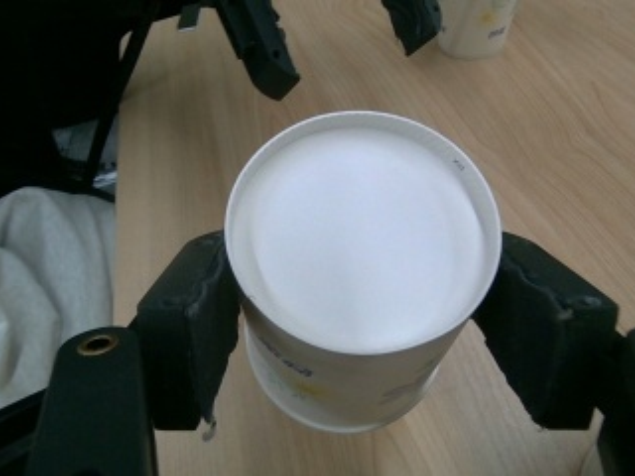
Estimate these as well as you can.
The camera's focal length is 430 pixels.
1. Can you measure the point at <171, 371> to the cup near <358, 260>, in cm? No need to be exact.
4
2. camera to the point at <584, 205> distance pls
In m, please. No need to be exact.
0.25
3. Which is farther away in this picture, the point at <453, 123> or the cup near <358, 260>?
point at <453, 123>
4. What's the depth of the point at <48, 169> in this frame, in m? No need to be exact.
0.44
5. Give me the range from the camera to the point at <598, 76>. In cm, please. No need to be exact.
31
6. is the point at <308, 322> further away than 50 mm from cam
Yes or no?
Yes
